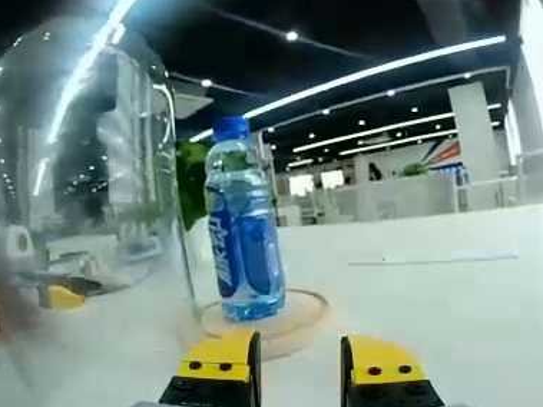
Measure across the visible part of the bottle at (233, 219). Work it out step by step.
Physical size ~ 6.5 cm
Opposite edges: (209, 223), (273, 213)
Size in the image = sqrt((273 - 209)**2 + (223 - 213)**2) = 65 px
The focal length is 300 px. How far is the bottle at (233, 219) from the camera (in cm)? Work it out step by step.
Distance from the camera = focal length * physical size / size in the image = 300 * 6.5 / 65 = 30.0 cm
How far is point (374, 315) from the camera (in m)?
0.284
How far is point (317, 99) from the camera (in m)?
4.857
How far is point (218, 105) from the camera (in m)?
4.516
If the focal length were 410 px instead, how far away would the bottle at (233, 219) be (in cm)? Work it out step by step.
Distance from the camera = focal length * physical size / size in the image = 410 * 6.5 / 65 = 41.0 cm
